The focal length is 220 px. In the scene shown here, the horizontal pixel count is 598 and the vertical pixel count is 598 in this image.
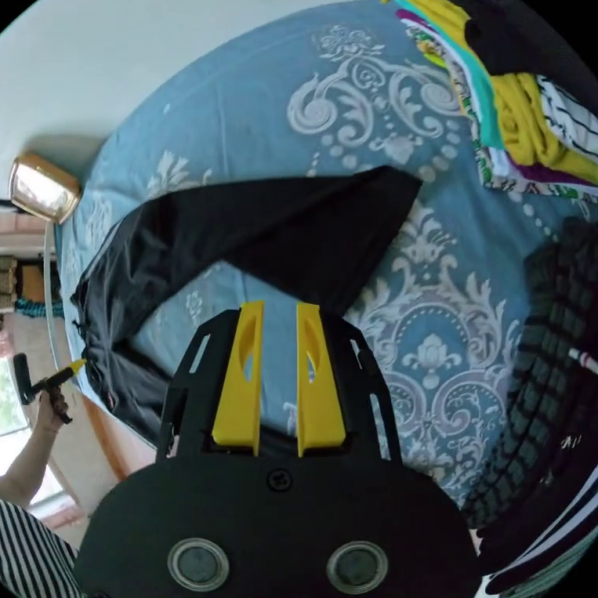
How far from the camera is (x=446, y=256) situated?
210mm

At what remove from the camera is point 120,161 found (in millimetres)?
417

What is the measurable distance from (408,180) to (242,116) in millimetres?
274

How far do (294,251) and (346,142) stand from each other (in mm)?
156

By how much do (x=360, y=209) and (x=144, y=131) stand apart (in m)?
0.567

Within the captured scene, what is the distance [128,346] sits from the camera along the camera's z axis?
16.81 inches

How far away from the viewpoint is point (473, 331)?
7.92 inches

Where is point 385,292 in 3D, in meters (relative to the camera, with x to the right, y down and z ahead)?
(0.096, -0.008, 0.234)

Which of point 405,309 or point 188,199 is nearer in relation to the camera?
point 405,309

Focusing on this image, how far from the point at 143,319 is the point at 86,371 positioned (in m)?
0.530

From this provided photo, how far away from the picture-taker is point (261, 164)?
0.278 m

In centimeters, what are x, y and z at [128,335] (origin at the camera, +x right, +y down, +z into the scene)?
(-39.9, 8.2, 41.5)

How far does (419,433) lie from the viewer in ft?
0.743

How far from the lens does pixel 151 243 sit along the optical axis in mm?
349

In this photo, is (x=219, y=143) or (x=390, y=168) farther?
(x=219, y=143)

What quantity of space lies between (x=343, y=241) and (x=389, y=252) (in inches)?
2.06

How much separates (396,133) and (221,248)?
276 mm

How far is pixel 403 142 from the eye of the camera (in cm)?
21.1

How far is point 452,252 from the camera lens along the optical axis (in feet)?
0.678

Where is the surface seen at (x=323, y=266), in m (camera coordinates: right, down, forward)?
(0.028, -0.038, 0.251)

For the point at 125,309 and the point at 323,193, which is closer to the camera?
the point at 323,193
